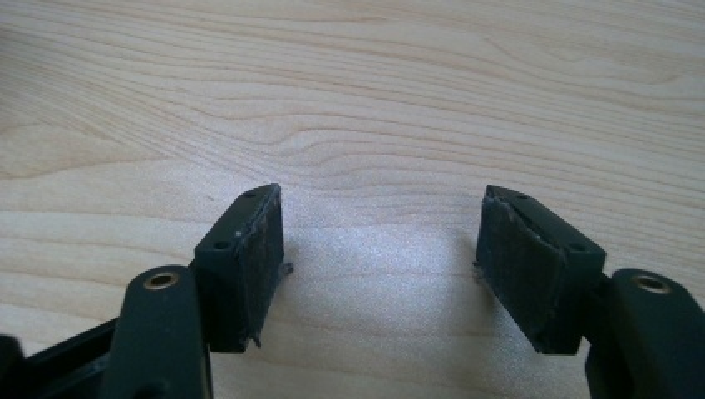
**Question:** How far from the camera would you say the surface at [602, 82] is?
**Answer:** Approximately 144 millimeters

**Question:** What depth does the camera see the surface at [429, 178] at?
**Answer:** Approximately 121 millimeters

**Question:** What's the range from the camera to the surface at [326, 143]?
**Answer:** Approximately 127 millimeters

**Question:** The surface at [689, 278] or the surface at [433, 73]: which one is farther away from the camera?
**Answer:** The surface at [433, 73]

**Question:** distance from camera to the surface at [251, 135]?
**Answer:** Approximately 129 millimeters

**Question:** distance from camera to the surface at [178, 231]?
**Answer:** Approximately 111 millimeters

